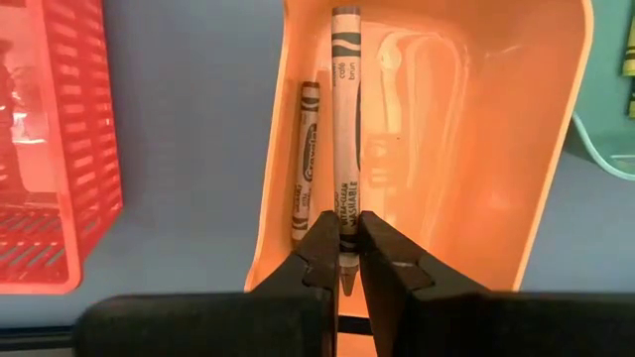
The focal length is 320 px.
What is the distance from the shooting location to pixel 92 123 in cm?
14.0

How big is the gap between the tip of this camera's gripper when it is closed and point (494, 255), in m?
0.07

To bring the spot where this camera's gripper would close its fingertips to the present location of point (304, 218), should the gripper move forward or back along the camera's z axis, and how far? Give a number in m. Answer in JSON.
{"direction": "forward", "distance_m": 0.054}

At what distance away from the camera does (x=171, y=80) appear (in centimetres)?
15.6

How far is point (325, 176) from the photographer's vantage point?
16.5 centimetres

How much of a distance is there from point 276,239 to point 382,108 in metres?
0.08

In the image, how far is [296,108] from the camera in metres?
0.15

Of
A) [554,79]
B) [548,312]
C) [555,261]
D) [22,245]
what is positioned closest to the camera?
[548,312]

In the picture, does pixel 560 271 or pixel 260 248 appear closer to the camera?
pixel 260 248

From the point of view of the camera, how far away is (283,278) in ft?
0.21

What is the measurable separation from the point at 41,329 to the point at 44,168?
0.315 feet

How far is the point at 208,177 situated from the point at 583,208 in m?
0.21

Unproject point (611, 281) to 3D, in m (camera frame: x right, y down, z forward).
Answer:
(0.178, 0.061, 0.194)

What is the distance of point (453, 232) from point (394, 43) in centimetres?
9.7

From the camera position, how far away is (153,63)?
0.15 metres

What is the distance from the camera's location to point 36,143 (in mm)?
158

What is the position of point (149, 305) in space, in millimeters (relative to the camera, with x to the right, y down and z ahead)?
(-18, 14, 35)

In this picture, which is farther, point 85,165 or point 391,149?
point 391,149

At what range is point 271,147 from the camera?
0.419 ft

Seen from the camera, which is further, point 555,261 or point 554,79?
point 555,261

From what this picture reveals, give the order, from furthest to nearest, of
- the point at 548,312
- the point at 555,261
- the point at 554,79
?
the point at 555,261
the point at 554,79
the point at 548,312

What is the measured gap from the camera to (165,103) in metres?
0.16

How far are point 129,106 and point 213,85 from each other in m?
0.04

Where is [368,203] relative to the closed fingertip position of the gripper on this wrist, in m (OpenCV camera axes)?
(0.016, -0.006, 0.061)

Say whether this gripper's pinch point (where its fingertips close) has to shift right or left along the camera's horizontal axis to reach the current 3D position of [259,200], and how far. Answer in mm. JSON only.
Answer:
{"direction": "left", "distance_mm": 41}

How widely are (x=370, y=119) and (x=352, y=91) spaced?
74mm

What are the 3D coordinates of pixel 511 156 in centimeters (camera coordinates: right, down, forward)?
(7.8, -0.9, 12.8)
